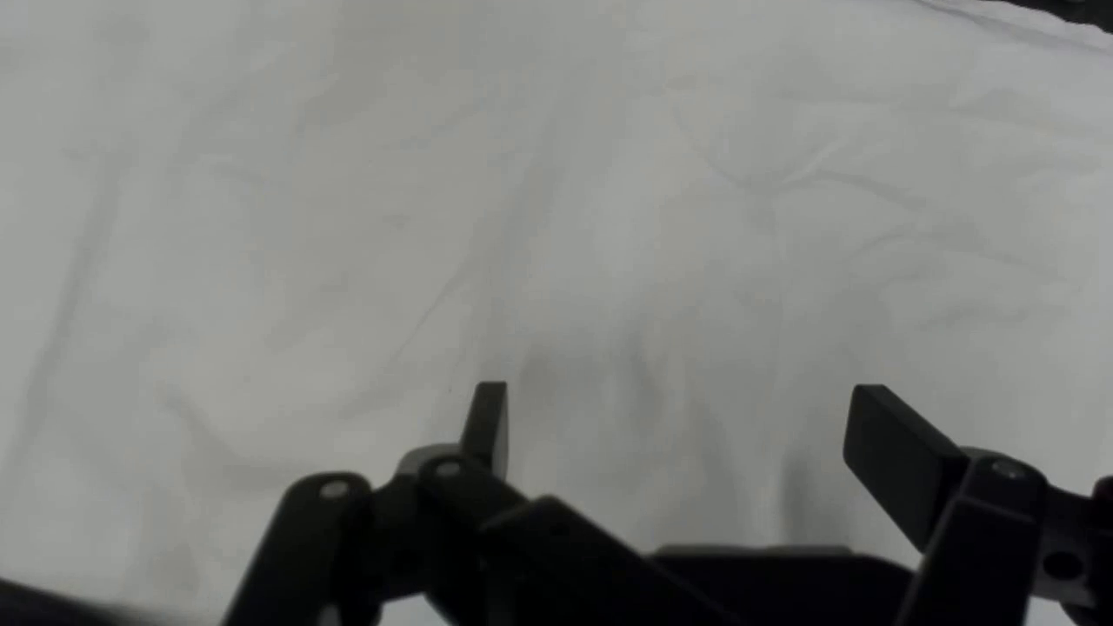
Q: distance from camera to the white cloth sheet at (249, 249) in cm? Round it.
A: 21
